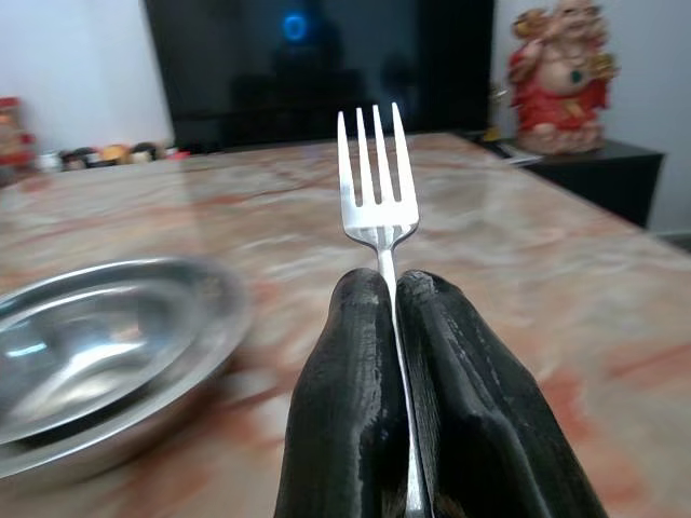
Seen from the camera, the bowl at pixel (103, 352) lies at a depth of 23 cm.
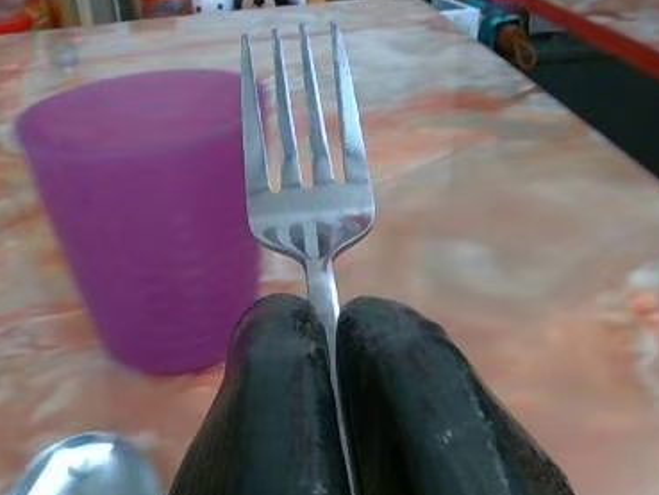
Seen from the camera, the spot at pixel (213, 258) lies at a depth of 19 cm.
